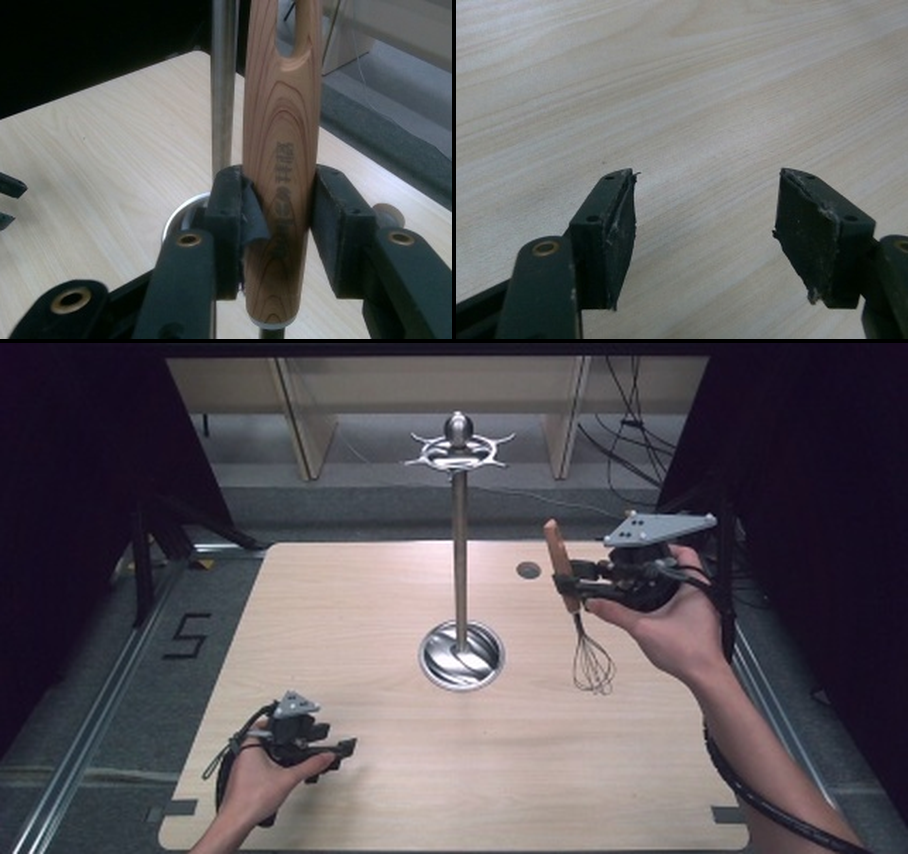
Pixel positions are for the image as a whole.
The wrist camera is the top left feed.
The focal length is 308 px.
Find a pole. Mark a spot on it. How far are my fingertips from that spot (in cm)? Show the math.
Where the fingertips would meet: pixel (273, 187), depth ≈ 11.2 cm
Pole: pixel (223, 85), depth ≈ 25.0 cm
Forward = object depth - fingertip depth = 25.0 - 11.2 = 13.8 cm
Right of the fingertips ≈ -3.0 cm
Down from the fingertips ≈ -7.5 cm
Total distance = sqrt(forward^2 + right^2 + down^2) = sqrt(13.8^2 + (-3.0)^2 + (-7.5)^2) = 16.0 cm
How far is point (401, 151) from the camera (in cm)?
160.0
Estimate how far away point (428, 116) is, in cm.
181.6
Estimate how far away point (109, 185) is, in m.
0.44
